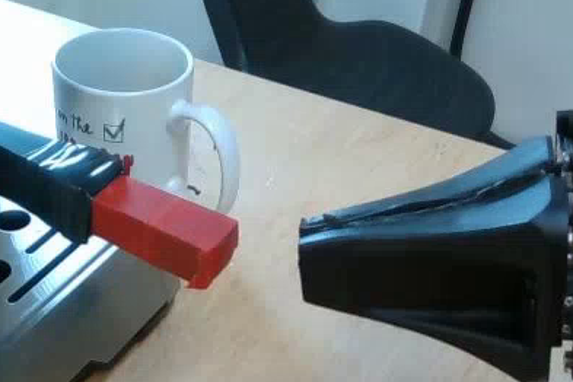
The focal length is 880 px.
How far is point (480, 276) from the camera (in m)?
0.241
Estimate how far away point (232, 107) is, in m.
0.660
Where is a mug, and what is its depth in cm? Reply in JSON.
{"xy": [140, 101], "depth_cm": 47.9}
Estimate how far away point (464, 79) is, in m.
1.114
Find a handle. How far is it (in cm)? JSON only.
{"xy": [204, 115], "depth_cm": 48.4}
